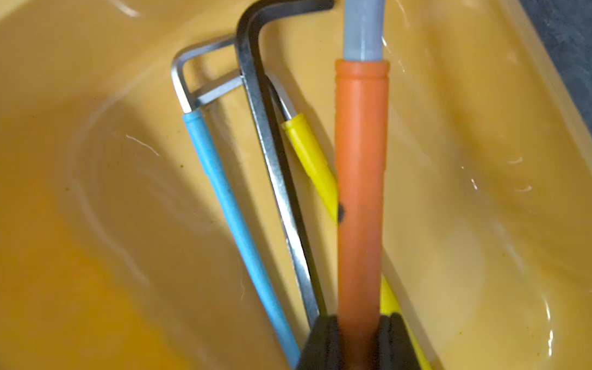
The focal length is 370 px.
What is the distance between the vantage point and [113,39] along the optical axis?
4.58 inches

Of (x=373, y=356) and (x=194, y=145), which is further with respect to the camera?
(x=194, y=145)

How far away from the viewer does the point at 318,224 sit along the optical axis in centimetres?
15.9

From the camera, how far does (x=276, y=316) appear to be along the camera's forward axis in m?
0.161

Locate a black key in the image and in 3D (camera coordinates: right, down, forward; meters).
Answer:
(278, 151), at (-0.006, -0.013, 0.145)

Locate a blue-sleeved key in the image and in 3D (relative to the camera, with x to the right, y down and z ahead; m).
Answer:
(226, 208), at (-0.025, 0.007, 0.150)

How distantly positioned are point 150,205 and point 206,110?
0.040 m

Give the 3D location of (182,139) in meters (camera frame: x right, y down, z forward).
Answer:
(-0.043, -0.018, 0.149)

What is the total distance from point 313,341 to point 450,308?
4.56 inches

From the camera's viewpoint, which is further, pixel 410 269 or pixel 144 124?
pixel 410 269

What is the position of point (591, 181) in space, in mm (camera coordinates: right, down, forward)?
(92, -1, 103)

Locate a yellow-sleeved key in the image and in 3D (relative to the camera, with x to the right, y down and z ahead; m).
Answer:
(310, 157), at (0.007, -0.011, 0.147)

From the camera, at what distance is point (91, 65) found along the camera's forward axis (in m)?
0.121

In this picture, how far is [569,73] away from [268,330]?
0.182 metres

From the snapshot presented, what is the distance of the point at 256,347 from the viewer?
0.555 feet

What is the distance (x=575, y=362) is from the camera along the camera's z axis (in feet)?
0.549

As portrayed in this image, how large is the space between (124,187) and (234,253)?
0.156 ft

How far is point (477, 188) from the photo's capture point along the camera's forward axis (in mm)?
161

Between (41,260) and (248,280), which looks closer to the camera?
(41,260)

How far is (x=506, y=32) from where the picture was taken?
0.093 metres
